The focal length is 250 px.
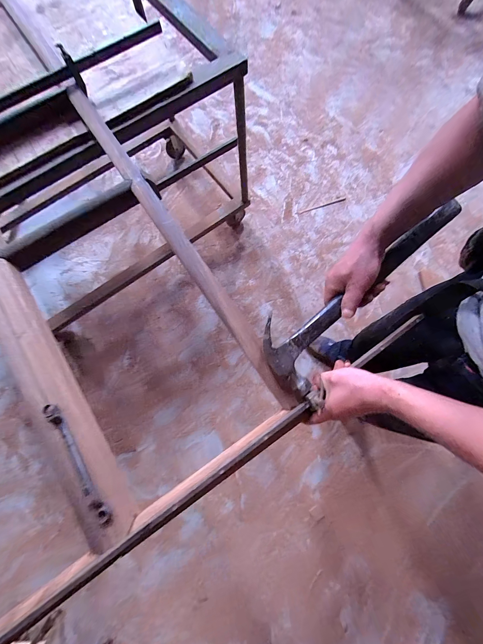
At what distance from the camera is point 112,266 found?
1.29m

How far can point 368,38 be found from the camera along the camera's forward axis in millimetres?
1630

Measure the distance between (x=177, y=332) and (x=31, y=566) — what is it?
105.1 cm

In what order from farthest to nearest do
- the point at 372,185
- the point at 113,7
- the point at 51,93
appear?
the point at 372,185
the point at 113,7
the point at 51,93

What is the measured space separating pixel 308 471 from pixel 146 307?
1.04 metres

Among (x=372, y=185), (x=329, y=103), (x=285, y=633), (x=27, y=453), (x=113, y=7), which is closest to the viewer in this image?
(x=113, y=7)

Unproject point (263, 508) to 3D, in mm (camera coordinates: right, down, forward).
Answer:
(90, 764, 1033)

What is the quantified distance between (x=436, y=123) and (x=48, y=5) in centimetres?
183.4

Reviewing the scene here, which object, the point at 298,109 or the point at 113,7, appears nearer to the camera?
the point at 113,7

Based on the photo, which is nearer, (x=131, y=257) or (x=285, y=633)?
(x=285, y=633)

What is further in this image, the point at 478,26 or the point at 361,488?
the point at 478,26

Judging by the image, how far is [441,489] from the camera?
100.7cm

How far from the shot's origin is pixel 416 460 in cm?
104.1

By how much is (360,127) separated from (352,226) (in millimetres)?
689

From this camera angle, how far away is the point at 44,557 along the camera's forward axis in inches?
38.76

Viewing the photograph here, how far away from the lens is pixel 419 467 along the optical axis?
1.03 meters

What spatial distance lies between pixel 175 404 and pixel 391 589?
110.5cm

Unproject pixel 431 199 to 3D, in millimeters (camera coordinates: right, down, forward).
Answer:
(267, -172, 354)

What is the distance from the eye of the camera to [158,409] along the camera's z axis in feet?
3.69

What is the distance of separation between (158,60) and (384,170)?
1264 millimetres

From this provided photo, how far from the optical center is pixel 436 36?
63.30 inches

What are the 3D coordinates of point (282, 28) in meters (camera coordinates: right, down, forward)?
(0.272, -1.963, 1.687)

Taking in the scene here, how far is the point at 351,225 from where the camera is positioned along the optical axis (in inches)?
51.58
